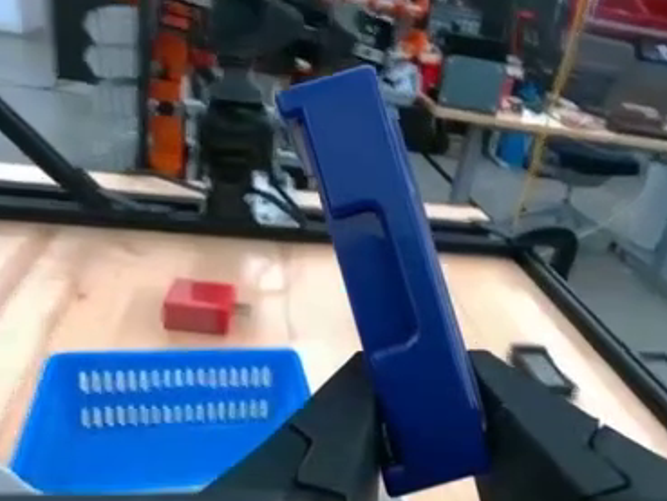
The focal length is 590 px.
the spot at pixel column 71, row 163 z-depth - 62.7 cm
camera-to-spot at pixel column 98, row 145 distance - 296.2 cm
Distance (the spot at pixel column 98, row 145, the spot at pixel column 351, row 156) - 314.2 cm
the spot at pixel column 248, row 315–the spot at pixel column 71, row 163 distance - 27.1 cm
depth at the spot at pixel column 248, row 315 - 52.0 cm
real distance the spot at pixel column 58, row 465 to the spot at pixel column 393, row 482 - 29.6 cm
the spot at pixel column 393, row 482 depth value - 8.3 cm
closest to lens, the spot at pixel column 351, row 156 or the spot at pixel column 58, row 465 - The spot at pixel column 351, row 156
